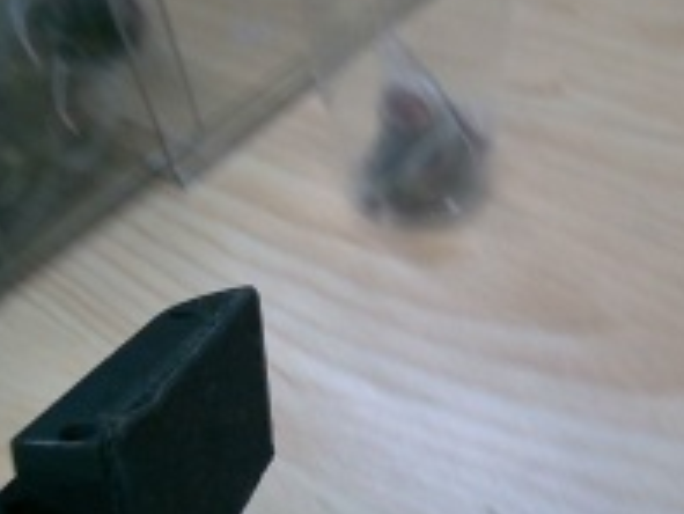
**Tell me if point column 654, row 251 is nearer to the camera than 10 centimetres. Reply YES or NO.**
NO

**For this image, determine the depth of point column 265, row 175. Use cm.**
27.2 centimetres

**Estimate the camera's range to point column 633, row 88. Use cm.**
28.6 centimetres

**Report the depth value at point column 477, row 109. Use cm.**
21.8 centimetres

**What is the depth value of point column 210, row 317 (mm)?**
91 millimetres

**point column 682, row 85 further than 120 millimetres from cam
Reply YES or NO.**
YES

